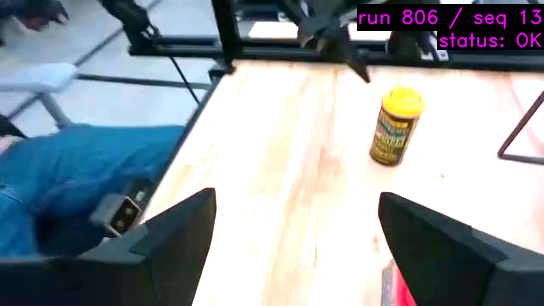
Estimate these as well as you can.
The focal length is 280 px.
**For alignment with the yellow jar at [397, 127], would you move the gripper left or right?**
Right

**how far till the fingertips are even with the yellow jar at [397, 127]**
23.8 centimetres

